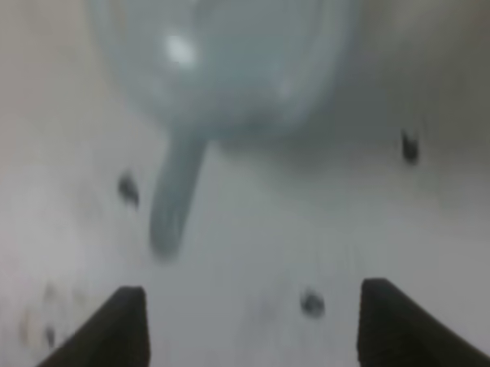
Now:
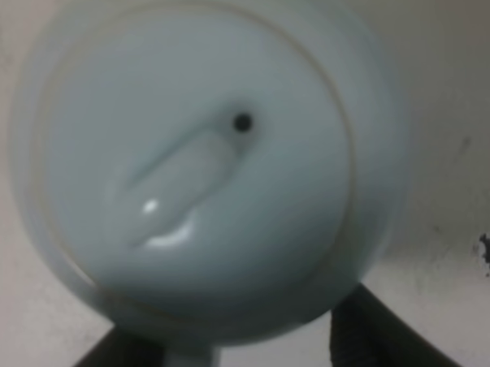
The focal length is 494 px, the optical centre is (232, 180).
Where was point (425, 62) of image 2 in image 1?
[384, 0]
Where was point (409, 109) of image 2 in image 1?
[368, 35]
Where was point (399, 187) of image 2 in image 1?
[351, 98]
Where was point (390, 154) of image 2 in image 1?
[348, 70]
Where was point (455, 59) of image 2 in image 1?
[406, 1]
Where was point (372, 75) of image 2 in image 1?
[344, 4]
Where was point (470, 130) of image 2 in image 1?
[409, 58]
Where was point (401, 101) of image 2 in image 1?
[362, 28]
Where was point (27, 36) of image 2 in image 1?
out of view
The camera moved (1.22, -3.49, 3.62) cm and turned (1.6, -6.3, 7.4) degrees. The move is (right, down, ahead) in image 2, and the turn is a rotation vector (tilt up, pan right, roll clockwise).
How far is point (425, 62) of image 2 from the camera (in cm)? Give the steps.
In image 1: (384, 0)
Lens distortion: small
Corrected for the turn = (384, 0) rotated by (-1.6, 6.3, -7.4) degrees = (419, -13)
Disparity in y = -13 - 62 = -75 px
Pixels from centre = -13 - 180 = -193 px
Depth = (focal length · move down - pixels from centre · move ahead) / disparity = (494 · (-3.49) - (-193) · 3.62) / (-75) = (-1724.06 - (-698.66)) / (-75) = -1025.4 / (-75) = 13.7 cm
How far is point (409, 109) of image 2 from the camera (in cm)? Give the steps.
In image 1: (368, 35)
Lens distortion: small
Corrected for the turn = (368, 35) rotated by (-1.6, 6.3, -7.4) degrees = (407, 25)
Disparity in y = 25 - 109 = -84 px
Pixels from centre = 25 - 180 = -155 px
Depth = (focal length · move down - pixels from centre · move ahead) / disparity = (494 · (-3.49) - (-155) · 3.62) / (-84) = (-1724.06 - (-561.1)) / (-84) = -1162.96 / (-84) = 13.8 cm
